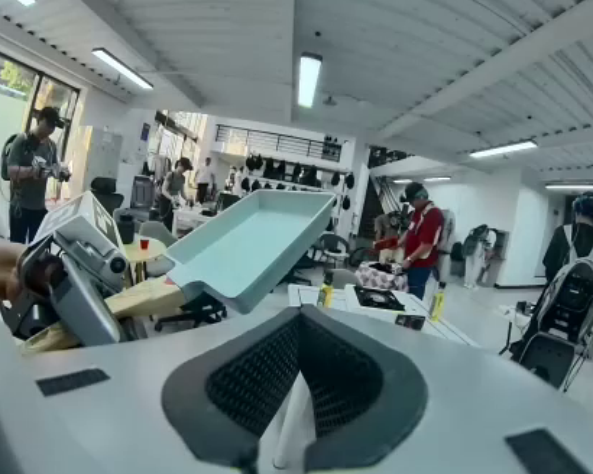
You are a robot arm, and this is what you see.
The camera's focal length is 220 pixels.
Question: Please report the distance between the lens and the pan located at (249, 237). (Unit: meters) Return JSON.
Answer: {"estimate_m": 0.33}

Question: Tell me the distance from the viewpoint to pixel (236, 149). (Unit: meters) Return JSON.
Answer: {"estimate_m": 4.86}

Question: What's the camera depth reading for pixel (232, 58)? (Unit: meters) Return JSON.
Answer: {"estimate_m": 2.21}

